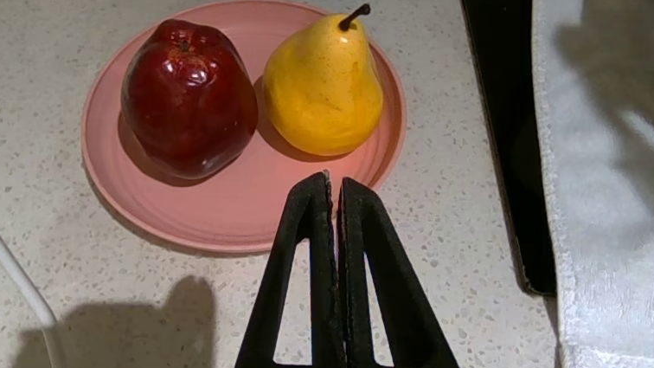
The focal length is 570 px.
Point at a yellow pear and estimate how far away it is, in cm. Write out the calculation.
Pixel: (323, 89)
Opposite edges: (313, 24), (333, 155)
Size in pixels = sqrt((333 - 313)^2 + (155 - 24)^2) = 133 px
True size: about 7.4 cm
Distance = focal length * true size / size in pixels = 570 * 7.4 / 133 = 31.7 cm
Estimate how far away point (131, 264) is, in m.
0.318
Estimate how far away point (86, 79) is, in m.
0.389
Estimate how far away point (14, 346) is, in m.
0.297
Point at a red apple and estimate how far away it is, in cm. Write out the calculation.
Pixel: (188, 93)
Opposite edges: (149, 37), (231, 161)
Size in pixels = sqrt((231 - 149)^2 + (161 - 37)^2) = 149 px
True size: about 7.8 cm
Distance = focal length * true size / size in pixels = 570 * 7.8 / 149 = 29.8 cm
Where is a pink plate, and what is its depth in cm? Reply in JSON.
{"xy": [214, 216], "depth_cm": 32.9}
